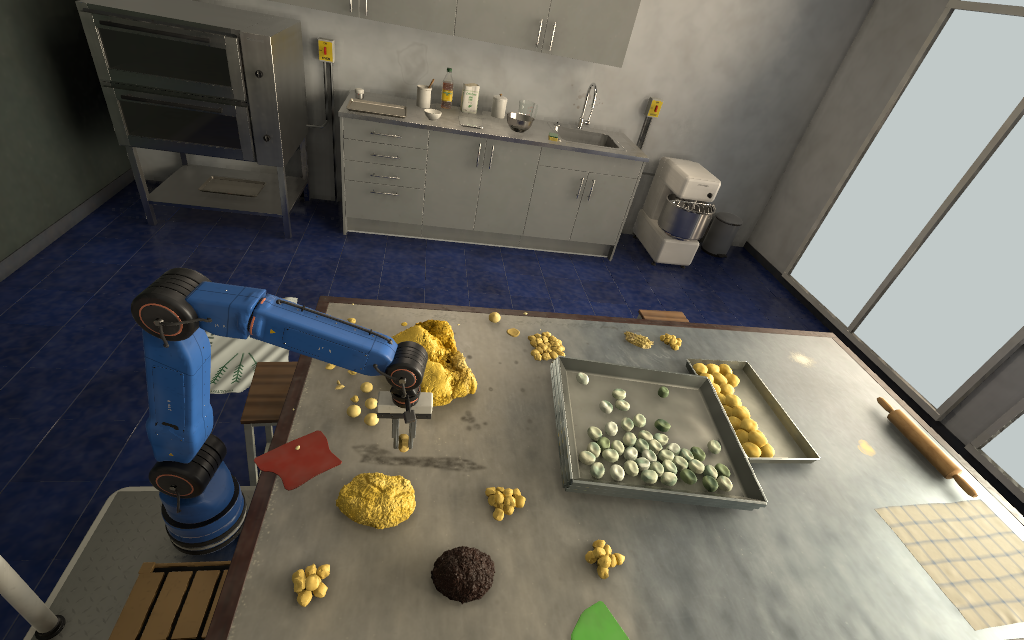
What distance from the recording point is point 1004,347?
104.77 inches

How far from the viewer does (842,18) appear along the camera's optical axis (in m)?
3.675

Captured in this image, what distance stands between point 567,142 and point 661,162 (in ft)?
3.715

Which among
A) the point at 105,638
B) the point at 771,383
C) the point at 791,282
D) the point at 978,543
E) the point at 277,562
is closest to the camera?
the point at 277,562

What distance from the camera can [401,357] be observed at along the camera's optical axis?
40.98 inches

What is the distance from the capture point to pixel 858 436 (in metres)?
1.673

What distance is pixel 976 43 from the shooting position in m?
2.926

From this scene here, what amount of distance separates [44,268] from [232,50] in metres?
1.653

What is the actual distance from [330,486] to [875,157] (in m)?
4.260

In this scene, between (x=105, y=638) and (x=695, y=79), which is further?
(x=695, y=79)

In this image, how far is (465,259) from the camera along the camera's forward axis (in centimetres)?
366.4

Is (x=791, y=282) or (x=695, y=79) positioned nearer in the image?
(x=695, y=79)

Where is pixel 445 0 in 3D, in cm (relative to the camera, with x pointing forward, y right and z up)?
(301.0, -42.3, 203.0)

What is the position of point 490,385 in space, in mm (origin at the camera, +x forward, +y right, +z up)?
(1543, -70, -213)

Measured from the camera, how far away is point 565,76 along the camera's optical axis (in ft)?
12.068

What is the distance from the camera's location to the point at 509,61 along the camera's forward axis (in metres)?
3.565

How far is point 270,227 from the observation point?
11.548ft

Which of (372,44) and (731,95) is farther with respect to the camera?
(731,95)

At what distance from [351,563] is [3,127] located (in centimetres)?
321.4

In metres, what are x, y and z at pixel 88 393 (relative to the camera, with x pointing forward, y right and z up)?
(2.123, -1.898, -0.329)

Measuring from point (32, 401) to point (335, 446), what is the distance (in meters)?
1.780

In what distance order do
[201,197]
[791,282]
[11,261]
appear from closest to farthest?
[11,261] < [201,197] < [791,282]

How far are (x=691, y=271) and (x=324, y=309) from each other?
134.28 inches
